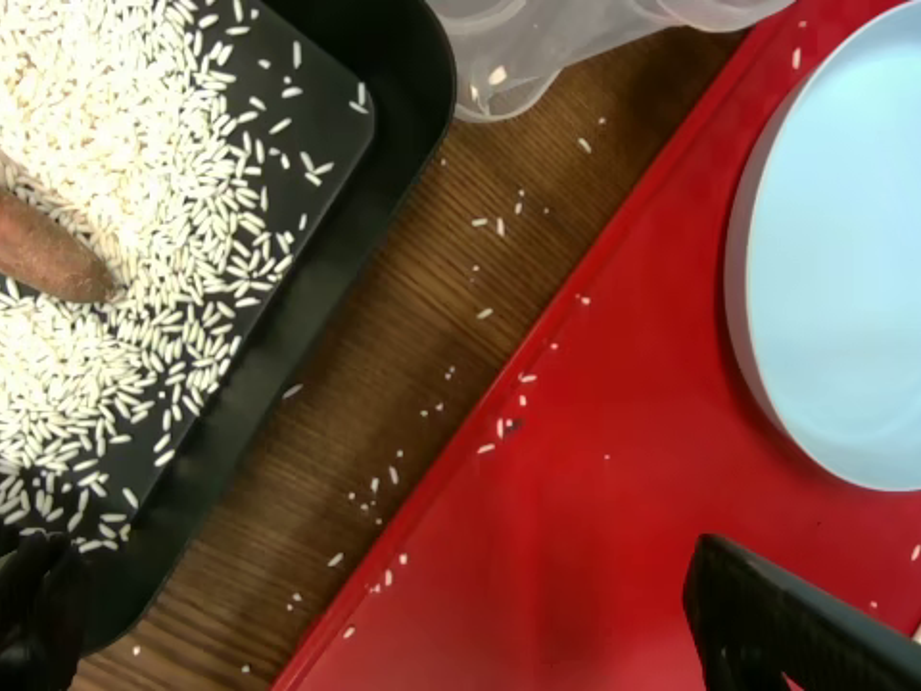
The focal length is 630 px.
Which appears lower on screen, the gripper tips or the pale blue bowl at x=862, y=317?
In the 2D image, the gripper tips appear lower than the pale blue bowl at x=862, y=317.

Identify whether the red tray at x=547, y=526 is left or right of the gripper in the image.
Right for the red tray at x=547, y=526.

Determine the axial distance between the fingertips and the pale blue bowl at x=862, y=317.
Looks like 16.3 centimetres.

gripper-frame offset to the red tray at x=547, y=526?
It's 5.9 centimetres right, 8.7 centimetres down and 10.5 centimetres forward in the gripper's frame.

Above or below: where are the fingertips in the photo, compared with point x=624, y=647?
The fingertips appear above point x=624, y=647 in the photo.

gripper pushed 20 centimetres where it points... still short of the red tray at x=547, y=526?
No.

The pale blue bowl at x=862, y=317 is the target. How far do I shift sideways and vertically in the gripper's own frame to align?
It's 19.5 centimetres right and 2.8 centimetres down.

